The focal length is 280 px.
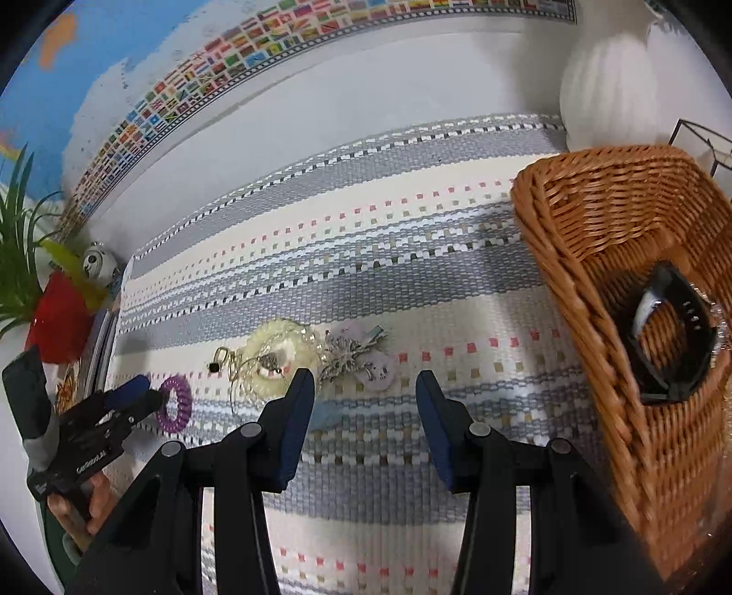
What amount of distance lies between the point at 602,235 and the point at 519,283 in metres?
0.07

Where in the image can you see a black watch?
(677,348)

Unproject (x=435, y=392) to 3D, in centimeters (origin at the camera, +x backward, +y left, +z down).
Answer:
(-9.9, -2.6, 3.2)

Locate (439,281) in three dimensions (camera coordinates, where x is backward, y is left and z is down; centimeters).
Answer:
(-16.7, -4.6, -1.4)

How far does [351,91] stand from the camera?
0.20 meters

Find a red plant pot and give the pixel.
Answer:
(60, 316)

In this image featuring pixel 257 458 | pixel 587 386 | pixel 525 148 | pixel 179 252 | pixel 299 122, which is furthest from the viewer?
pixel 179 252

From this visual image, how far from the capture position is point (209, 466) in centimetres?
6.4

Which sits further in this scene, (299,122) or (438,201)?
(299,122)

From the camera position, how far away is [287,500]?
13.4 centimetres

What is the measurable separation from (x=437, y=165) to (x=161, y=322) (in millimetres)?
321

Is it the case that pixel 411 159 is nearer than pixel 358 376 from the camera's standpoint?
No

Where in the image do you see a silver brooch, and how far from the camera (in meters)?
[343, 359], 0.165 meters

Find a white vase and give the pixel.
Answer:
[609,78]

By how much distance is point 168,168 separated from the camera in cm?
24.8

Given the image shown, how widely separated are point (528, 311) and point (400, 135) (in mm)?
193

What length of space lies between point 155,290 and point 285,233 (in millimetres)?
206

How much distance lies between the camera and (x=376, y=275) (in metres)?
0.18

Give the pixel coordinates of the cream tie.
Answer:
[270, 339]

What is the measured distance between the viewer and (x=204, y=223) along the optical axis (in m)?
0.28

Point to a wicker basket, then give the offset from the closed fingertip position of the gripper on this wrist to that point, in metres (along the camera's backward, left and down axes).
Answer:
(549,256), offset (0.046, -0.064, -0.054)

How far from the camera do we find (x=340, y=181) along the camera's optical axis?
233 mm

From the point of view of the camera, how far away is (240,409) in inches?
6.80
